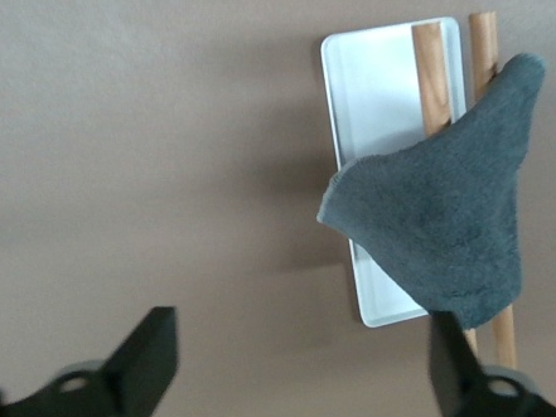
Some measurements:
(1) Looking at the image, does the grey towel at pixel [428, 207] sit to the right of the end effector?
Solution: yep
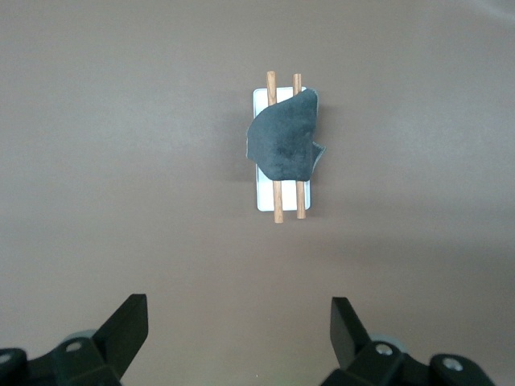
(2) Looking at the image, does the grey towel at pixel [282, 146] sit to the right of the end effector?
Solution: yep
